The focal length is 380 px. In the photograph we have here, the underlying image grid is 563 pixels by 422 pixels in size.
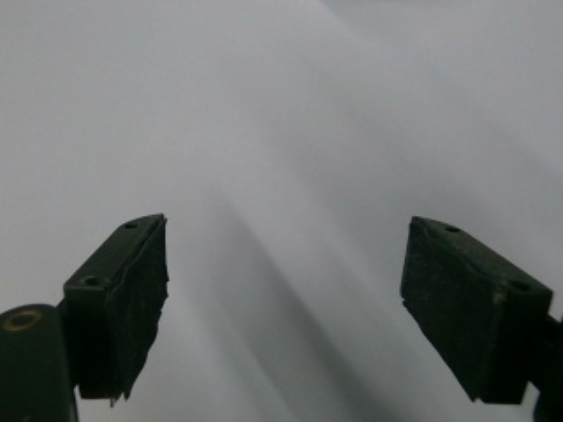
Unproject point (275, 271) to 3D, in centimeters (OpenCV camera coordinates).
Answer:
(-0.3, 2.2, 13.6)

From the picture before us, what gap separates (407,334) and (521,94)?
0.099 metres

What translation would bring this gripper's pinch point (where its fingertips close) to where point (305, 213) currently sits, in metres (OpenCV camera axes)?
(0.010, -0.005, 0.029)

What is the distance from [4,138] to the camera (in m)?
0.164

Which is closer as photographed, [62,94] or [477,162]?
[477,162]

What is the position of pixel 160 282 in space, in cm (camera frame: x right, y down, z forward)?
(-2.7, 1.6, 8.5)

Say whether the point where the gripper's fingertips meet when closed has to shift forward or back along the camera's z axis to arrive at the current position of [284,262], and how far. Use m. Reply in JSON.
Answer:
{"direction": "forward", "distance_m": 0.024}

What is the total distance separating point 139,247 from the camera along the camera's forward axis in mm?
76

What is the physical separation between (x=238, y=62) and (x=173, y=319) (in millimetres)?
110

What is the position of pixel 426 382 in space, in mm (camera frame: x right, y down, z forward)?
(45, 53, 122)

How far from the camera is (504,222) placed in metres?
0.135

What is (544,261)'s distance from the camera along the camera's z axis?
0.428 ft

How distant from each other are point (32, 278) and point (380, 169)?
14.1 centimetres

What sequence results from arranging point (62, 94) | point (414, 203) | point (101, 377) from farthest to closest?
point (62, 94) > point (414, 203) > point (101, 377)

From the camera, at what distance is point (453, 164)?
0.143 metres

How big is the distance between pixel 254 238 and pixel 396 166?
2.31 inches

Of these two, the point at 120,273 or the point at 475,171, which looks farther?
the point at 475,171

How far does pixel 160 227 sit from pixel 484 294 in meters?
0.066

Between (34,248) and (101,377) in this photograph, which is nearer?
(101,377)

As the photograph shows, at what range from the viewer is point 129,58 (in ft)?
0.562

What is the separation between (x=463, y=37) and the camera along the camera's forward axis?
0.159 m

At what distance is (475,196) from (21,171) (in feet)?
0.600

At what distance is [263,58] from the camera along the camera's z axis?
6.47 inches

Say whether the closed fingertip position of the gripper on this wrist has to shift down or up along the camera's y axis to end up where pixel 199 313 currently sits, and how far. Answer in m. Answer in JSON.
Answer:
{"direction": "down", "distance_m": 0.030}

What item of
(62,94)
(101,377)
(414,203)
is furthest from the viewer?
(62,94)

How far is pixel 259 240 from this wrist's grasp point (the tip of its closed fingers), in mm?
29

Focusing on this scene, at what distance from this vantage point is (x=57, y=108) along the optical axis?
0.547 feet
